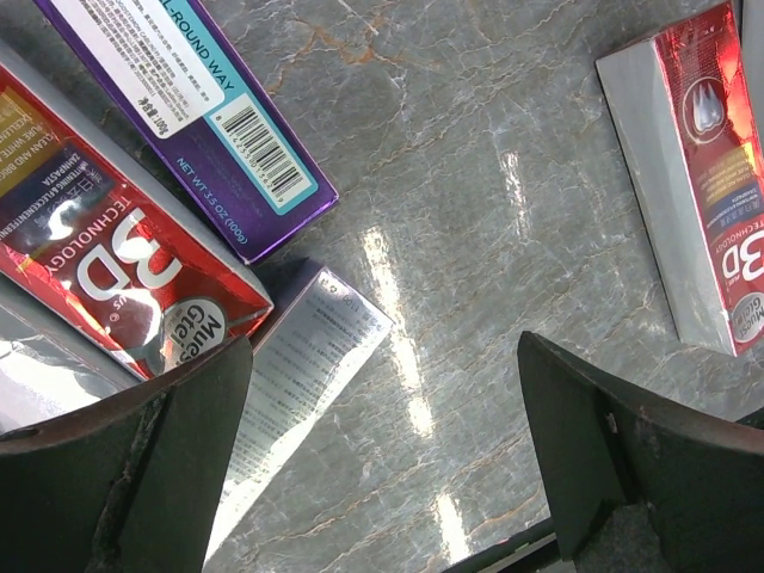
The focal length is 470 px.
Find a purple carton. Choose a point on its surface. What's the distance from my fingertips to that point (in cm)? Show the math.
Where the fingertips would meet: at (383, 346), depth ≈ 14.9 cm
Purple carton: at (168, 66), depth ≈ 17.1 cm
Forward = object depth - fingertip depth = 17.1 - 14.9 = 2.2 cm
Right of the fingertips ≈ -7.9 cm
Down from the fingertips ≈ -10.0 cm
Total distance = sqrt(forward^2 + right^2 + down^2) = sqrt(2.2^2 + (-7.9)^2 + (-10.0)^2) = 12.9 cm
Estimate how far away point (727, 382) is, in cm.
34.0
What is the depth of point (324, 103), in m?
0.23
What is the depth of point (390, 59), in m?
0.23
